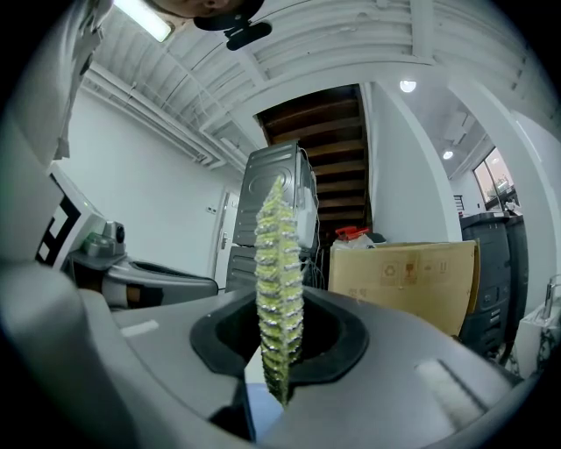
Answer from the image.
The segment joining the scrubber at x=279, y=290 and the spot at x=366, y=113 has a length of 6.0 feet.
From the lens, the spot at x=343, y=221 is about 7.2 feet away.
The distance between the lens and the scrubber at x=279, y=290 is 0.2 feet.
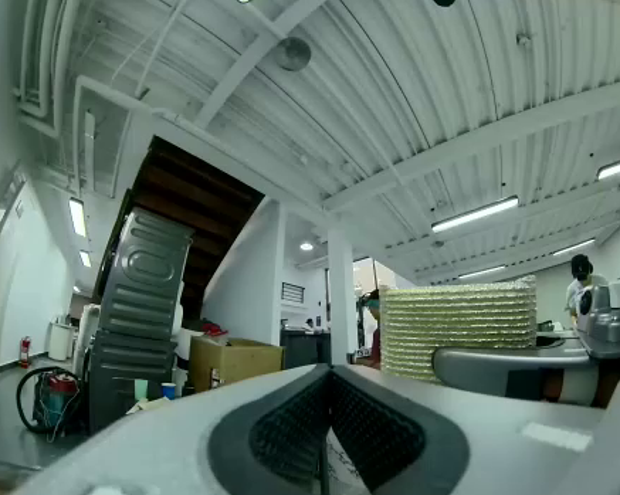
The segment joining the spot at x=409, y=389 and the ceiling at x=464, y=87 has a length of 7.0 feet.
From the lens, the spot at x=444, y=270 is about 14.8 feet away.
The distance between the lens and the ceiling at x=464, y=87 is 4.1 feet.
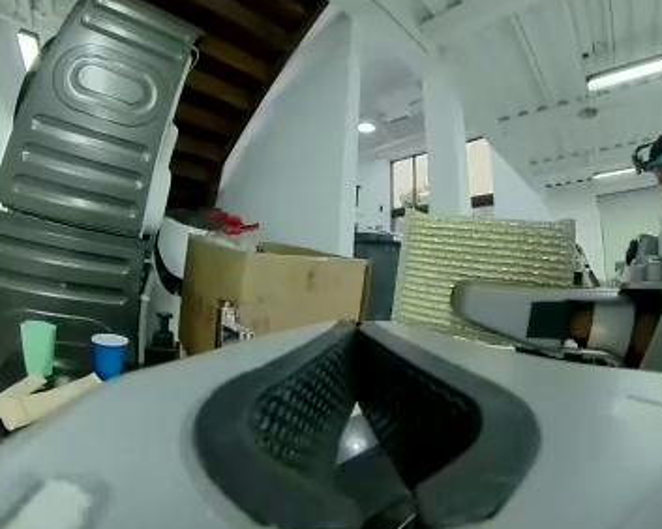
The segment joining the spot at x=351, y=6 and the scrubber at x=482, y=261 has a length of 6.0 feet.
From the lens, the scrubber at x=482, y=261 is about 0.6 feet away.
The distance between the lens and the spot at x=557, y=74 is 5.7 feet.
